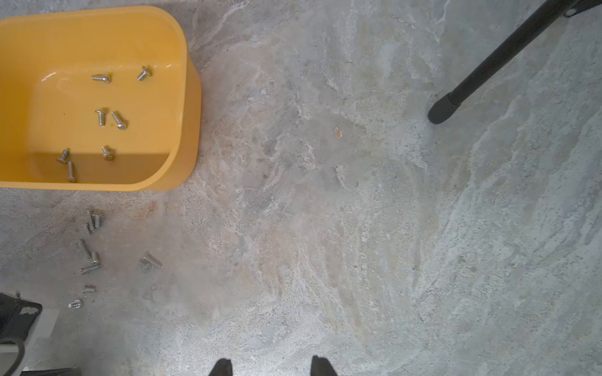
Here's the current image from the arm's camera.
> Depth to the surface at <178, 239>, please. A rough figure will do.
11 in.
> Estimate, in the real 3D scene, the distance from the surface at <178, 239> to the yellow storage box seen at <76, 17>. A rough figure will do.
9 in.
> How far off is the yellow storage box seen at <76, 17> from whoever took this picture? A rough figure will do.
10 in.
> Let me check the distance from the surface at <201, 144> to the surface at <525, 79>. A rough figure will do.
13 in.
> Say whether the surface at <525, 79> is located less than 6 in from the camera that shot this. Answer yes or no.
No.
> Which one is closer up, the surface at <235, 148> or the surface at <169, 184>?
The surface at <169, 184>.
